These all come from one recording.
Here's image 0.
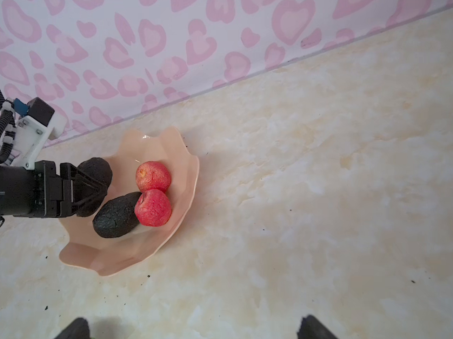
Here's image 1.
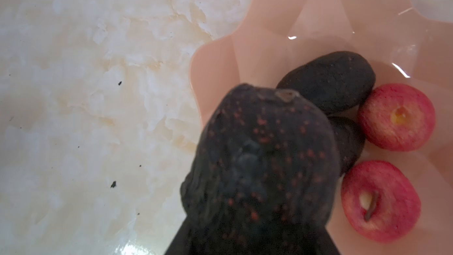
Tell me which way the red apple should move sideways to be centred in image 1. left
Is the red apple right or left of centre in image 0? left
